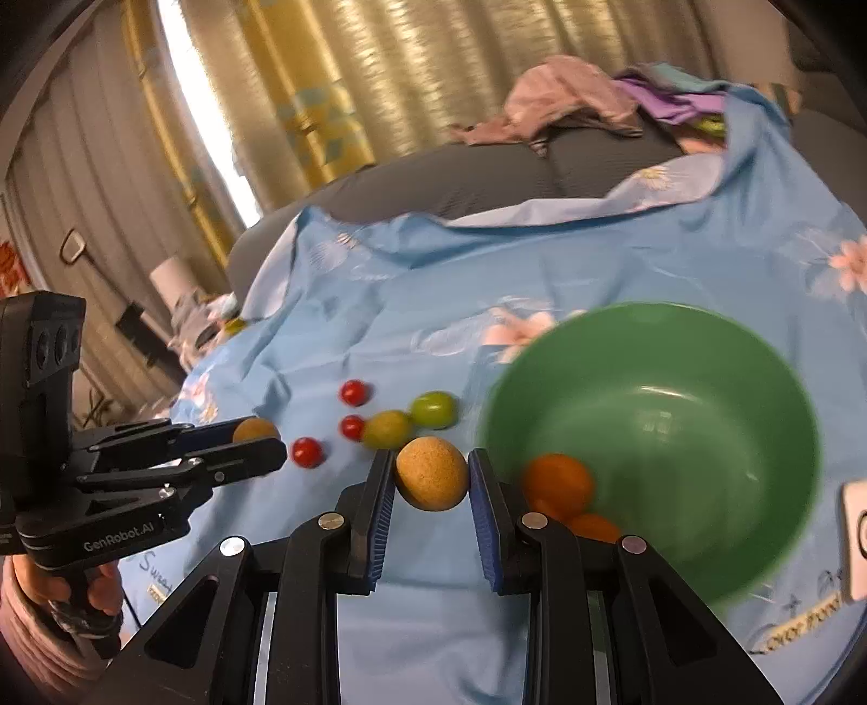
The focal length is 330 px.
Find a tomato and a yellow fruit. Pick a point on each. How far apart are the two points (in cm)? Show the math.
Tomato: at (305, 449), depth ≈ 29.6 cm
Yellow fruit: at (432, 475), depth ≈ 10.5 cm
Offset in the image plane ≈ 12.7 cm
Depth offset = 29.6 − 10.5 = 19.1 cm
Straight-line distance = √(offset in the image plane² + depth offset²) = √(12.7² + 19.1²) = 22.9 cm
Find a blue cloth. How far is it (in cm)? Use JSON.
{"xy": [386, 304], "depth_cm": 50.0}
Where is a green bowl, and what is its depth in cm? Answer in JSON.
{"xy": [691, 424], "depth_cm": 18.9}
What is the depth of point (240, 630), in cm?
4.6
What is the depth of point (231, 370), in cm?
49.9
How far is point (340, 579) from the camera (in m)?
0.065
